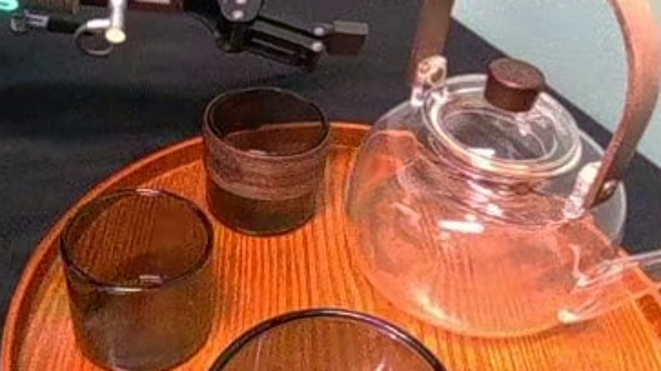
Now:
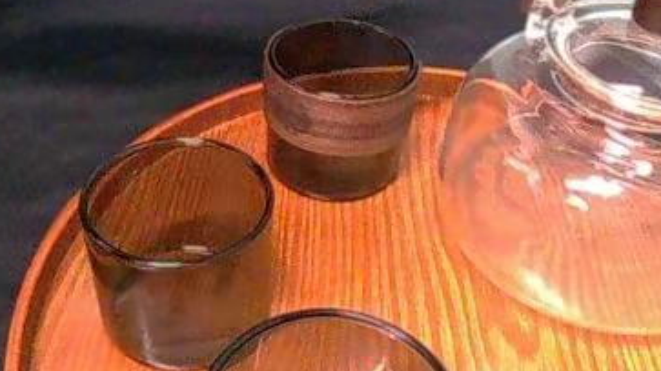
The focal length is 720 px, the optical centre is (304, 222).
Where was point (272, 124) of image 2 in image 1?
[210, 174]
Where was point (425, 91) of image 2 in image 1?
[334, 142]
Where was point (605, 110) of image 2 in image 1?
[467, 167]
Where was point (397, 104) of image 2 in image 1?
[312, 158]
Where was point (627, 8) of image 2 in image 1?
[482, 85]
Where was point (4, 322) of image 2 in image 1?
out of view
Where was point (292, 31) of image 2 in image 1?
[225, 99]
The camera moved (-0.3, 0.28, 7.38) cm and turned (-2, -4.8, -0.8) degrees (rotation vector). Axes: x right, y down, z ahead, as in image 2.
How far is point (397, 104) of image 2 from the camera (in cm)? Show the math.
Match in image 1: (312, 158)
Lens distortion: small
With the camera's turn undone = (312, 158) rotated by (2, 4.8, 0.8) degrees = (374, 133)
Parallax in y = 133 - 104 = 29 px
Pixels from centre = 133 - 222 = -89 px
Depth = (focal length * move down - pixels from centre * move ahead) / parallax = (720 * 0.28 - (-89) * 7.38) / 29 = (201.6 - (-656.82)) / 29 = 858.42 / 29 = 29.6 cm
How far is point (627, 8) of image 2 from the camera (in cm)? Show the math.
Match in image 1: (482, 85)
Lens distortion: small
With the camera's turn undone = (482, 85) rotated by (2, 4.8, 0.8) degrees = (551, 58)
Parallax in x = 551 - 627 = -76 px
Pixels from centre = 551 - 304 = 247 px
Depth = (focal length * move right - pixels from centre * move ahead) / parallax = (720 * (-0.3) - 247 * 7.38) / (-76) = (-216 - 1822.86) / (-76) = -2038.86 / (-76) = 26.8 cm
